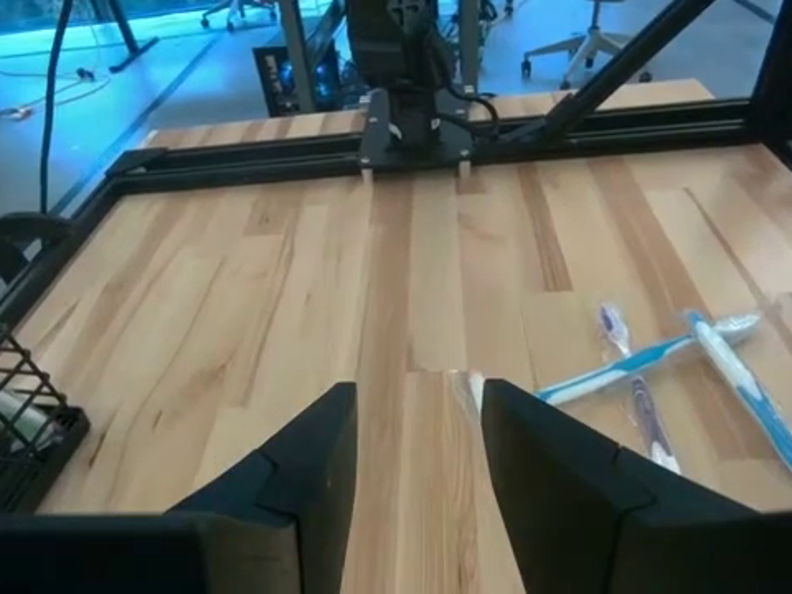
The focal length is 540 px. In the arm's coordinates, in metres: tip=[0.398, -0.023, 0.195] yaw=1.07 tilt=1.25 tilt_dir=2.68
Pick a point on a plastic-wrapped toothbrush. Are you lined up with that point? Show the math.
Plastic-wrapped toothbrush: at (733, 327)
Where the gripper would land if lowered vertically: below the picture
Gap right in the picture ~ 0.208 m
Gap up in the picture ~ 0.193 m
Picture right, in the arm's axes = (cos(yaw), sin(yaw)) = (cos(1.07), sin(1.07)) = (0.480, 0.877)
Picture up, in the arm's axes = (-sin(yaw), cos(yaw)) = (-0.877, 0.480)
Move = gap right * picture right + gap up * picture up = 0.208 * (0.480, 0.877) + 0.193 * (-0.877, 0.480) = (-0.069, 0.275) m
Target = tip + move = (0.398, -0.023) + (-0.069, 0.275) = (0.329, 0.252) m
Distance to move = sqrt((-0.069)**2 + 0.275**2) = 0.284 m
Lined up (within 0.02 m)? 0.284 >= 0.02, so no
